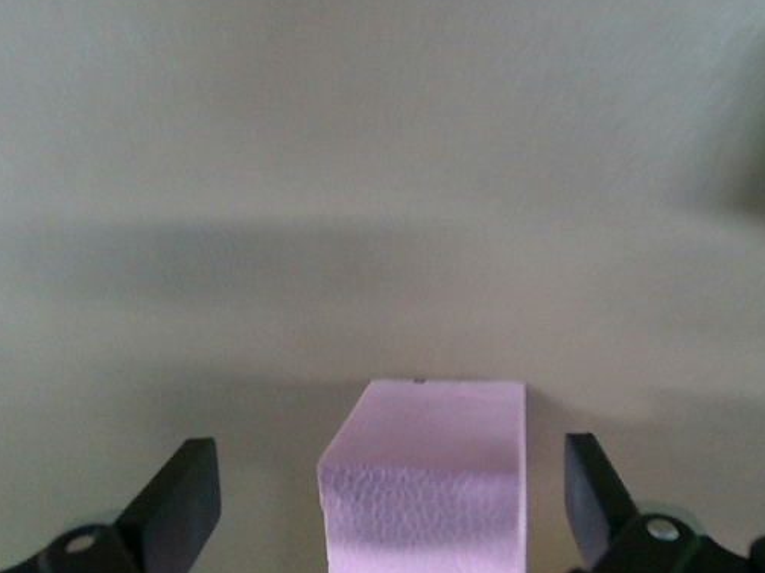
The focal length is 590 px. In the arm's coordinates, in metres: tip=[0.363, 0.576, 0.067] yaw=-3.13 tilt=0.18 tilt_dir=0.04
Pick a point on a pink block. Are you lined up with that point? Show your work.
Pink block: at (426, 479)
Spot straight below the gripper: (434, 360)
Gap right in the picture ~ 0.008 m
Gap up in the picture ~ -0.013 m
Picture right, in the arm's axes = (cos(yaw), sin(yaw)) = (cos(-3.13), sin(-3.13)) = (-1.000, -0.012)
Picture up, in the arm's axes = (-sin(yaw), cos(yaw)) = (0.012, -1.000)
Move = gap right * picture right + gap up * picture up = 0.008 * (-1.000, -0.012) + (-0.013) * (0.012, -1.000) = (-0.008, 0.013) m
Goal = tip + move = (0.363, 0.576) + (-0.008, 0.013) = (0.355, 0.589) m
Distance to move = sqrt((-0.008)**2 + 0.013**2) = 0.015 m
Lined up (within 0.02 m)? 0.015 < 0.02, so yes
